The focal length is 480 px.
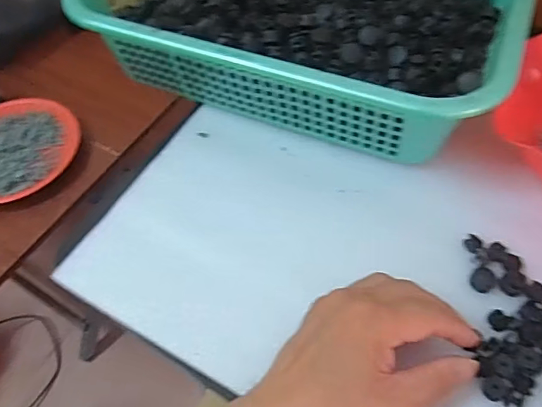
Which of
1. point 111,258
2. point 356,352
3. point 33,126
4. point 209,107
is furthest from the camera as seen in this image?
point 33,126

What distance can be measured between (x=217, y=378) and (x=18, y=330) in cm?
93.2

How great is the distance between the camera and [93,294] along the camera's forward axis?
36.6 centimetres

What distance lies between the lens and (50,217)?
0.660 meters

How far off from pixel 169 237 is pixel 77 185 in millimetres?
364

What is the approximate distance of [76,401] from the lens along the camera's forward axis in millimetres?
1004

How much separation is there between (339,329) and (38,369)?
987 mm

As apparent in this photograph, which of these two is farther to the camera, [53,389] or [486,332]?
[53,389]

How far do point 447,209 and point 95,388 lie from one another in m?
0.876

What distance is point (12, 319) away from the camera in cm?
109.0

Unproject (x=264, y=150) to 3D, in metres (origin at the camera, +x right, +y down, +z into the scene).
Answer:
(-0.006, -0.048, 0.434)

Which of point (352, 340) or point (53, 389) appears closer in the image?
point (352, 340)

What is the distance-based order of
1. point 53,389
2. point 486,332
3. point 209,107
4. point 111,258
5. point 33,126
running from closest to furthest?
point 486,332 < point 111,258 < point 209,107 < point 33,126 < point 53,389

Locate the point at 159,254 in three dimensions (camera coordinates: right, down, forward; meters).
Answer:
(-0.089, 0.039, 0.385)

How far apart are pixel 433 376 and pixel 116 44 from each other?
0.373 meters

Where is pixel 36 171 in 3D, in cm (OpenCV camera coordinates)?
(-34.1, -4.6, 69.3)

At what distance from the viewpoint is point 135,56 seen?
0.441 m

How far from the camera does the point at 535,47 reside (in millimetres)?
411

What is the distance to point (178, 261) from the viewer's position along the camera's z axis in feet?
1.257

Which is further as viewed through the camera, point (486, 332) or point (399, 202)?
point (399, 202)

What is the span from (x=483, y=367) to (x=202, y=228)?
22.1 cm

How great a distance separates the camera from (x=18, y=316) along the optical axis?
43.18 inches

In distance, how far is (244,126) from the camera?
447 mm
